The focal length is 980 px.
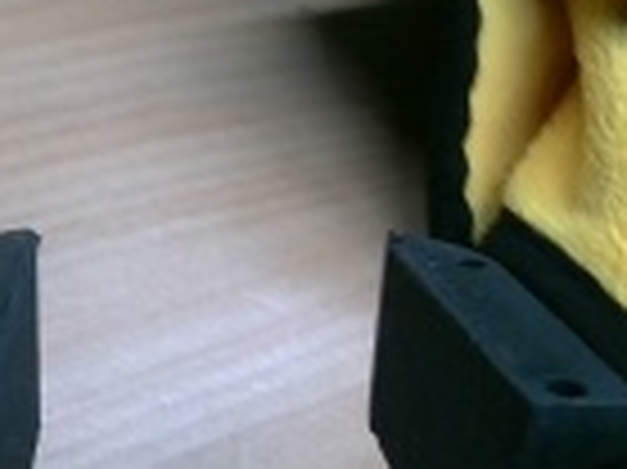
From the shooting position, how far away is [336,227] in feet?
0.672

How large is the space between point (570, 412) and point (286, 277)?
116mm

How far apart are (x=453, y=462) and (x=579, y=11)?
132 mm

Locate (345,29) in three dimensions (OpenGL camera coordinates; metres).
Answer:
(0.007, 0.052, -0.255)

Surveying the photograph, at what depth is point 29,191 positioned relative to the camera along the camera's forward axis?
0.178 meters

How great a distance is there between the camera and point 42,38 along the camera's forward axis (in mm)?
209

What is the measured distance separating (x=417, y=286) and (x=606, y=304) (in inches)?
3.94

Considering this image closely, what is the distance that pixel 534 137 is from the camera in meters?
0.202

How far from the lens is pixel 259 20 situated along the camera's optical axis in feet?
0.802

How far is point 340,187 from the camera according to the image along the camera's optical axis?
21.3cm

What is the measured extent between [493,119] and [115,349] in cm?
8.5

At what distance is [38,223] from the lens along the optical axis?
0.571 feet

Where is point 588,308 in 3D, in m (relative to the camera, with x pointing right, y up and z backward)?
(0.047, -0.013, -0.187)

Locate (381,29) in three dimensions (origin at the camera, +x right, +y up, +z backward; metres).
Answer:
(0.016, 0.053, -0.261)

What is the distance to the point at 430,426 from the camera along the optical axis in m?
0.093

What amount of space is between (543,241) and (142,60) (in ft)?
0.303

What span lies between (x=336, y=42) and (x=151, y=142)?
0.069 m

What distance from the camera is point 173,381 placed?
0.536ft
